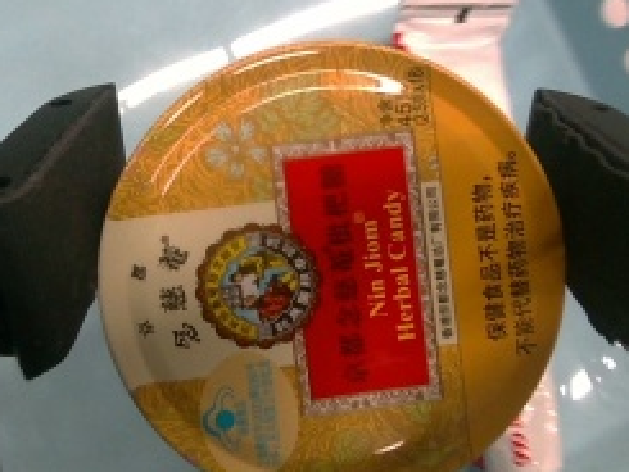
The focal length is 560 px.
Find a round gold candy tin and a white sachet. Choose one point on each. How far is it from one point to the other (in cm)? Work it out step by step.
Round gold candy tin: at (324, 262), depth ≈ 7.2 cm
White sachet: at (455, 26), depth ≈ 14.6 cm
Gap across the image ≈ 6.4 cm
Depth gap = 14.6 − 7.2 = 7.4 cm
Total distance = √(gap across the image² + depth gap²) = √(6.4² + 7.4²) = 9.8 cm
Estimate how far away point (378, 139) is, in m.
0.073
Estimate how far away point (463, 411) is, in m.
0.073
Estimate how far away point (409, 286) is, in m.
0.073
